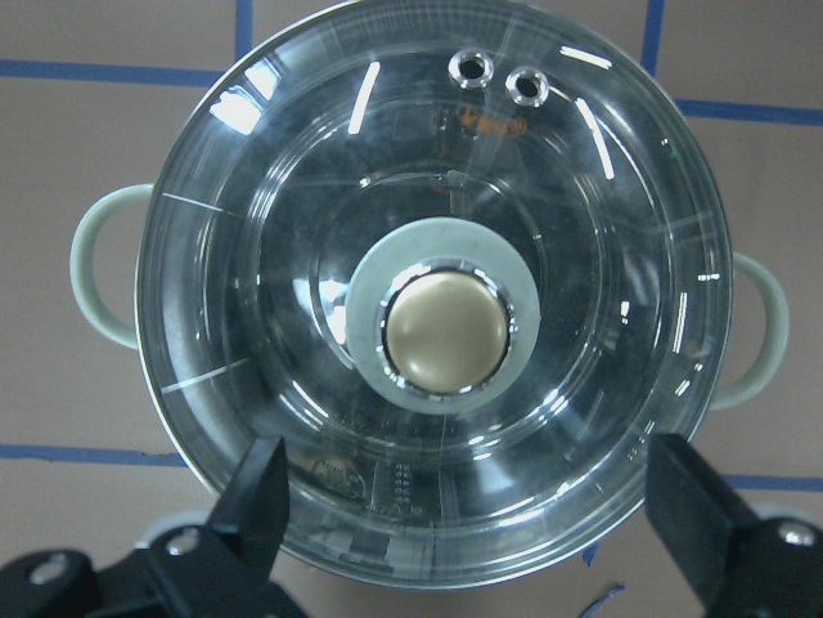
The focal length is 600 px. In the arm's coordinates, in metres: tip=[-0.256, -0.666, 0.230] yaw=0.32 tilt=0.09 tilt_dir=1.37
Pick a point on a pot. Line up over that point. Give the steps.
Pot: at (435, 251)
Where the gripper would land: (454, 411)
Error right in the image: about -0.006 m
Error up in the image: about 0.052 m
Image right, in the arm's axes = (cos(yaw), sin(yaw)) = (cos(0.32), sin(0.32)) = (0.949, 0.315)
Image up, in the arm's axes = (-sin(yaw), cos(yaw)) = (-0.315, 0.949)
Move = error right * image right + error up * image up = -0.006 * (0.949, 0.315) + 0.052 * (-0.315, 0.949) = (-0.022, 0.047) m
New position = tip + move = (-0.256, -0.666) + (-0.022, 0.047) = (-0.278, -0.619) m
Length of the move = sqrt((-0.022)^2 + 0.047^2) = 0.052 m
Already lined up (within 0.02 m)? 0.052 >= 0.02, so no
